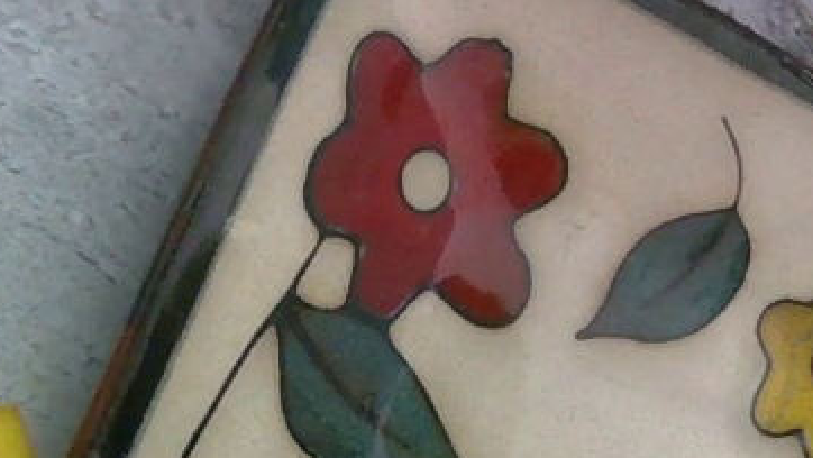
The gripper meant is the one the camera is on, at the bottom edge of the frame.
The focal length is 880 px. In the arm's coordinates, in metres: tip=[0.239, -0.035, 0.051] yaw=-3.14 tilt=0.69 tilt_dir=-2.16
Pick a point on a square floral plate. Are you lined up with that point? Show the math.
Square floral plate: at (549, 335)
Where the gripper would land if lowered vertically: (399, 413)
Offset right in the image ≈ 0.023 m
Offset up in the image ≈ 0.008 m
Image right, in the arm's axes = (cos(yaw), sin(yaw)) = (cos(-3.14), sin(-3.14)) = (-1.000, -0.002)
Image up, in the arm's axes = (-sin(yaw), cos(yaw)) = (0.002, -1.000)
Move = offset right × image right + offset up × image up = 0.023 × (-1.000, -0.002) + 0.008 × (0.002, -1.000) = (-0.023, -0.008) m
Goal = tip + move = (0.239, -0.035) + (-0.023, -0.008) = (0.216, -0.043) m
Distance to move = √((-0.023)² + (-0.008)²) = 0.024 m
Lined up (within 0.02 m)? 0.024 ≥ 0.02, so no
